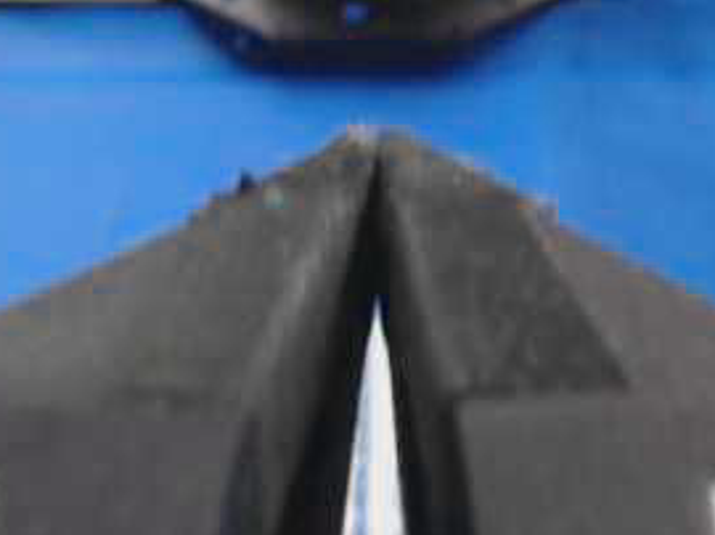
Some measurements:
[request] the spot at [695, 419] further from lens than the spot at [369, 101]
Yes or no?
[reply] No
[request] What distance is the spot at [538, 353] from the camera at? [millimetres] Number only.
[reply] 88
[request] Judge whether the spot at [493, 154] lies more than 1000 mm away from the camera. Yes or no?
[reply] No
